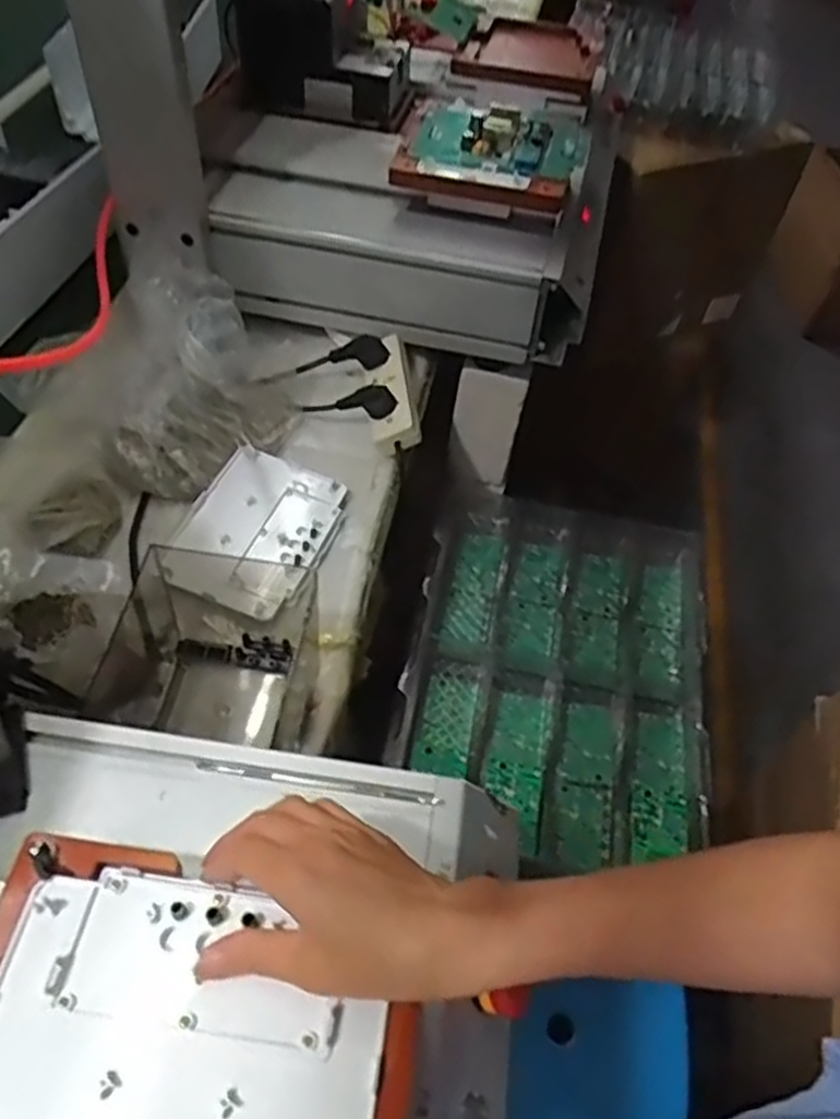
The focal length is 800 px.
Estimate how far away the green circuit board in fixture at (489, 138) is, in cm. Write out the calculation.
Edges: (418, 131), (586, 151)
Real size ≈ 19.8 cm
Size in pixels = sqrt((586 - 418)^2 + (151 - 131)^2) = 169 px
Distance from the camera = focal length * real size / size in pixels = 800 * 19.8 / 169 = 93.7 cm
